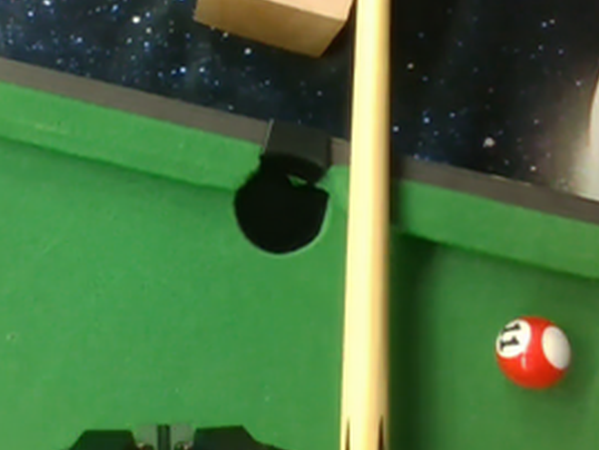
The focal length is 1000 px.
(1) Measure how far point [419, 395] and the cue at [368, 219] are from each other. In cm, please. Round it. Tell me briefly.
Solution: Roughly 7 centimetres.
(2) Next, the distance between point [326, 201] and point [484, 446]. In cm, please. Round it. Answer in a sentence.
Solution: It's about 11 centimetres.
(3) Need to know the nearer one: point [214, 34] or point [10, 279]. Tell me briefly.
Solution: Should be point [10, 279].
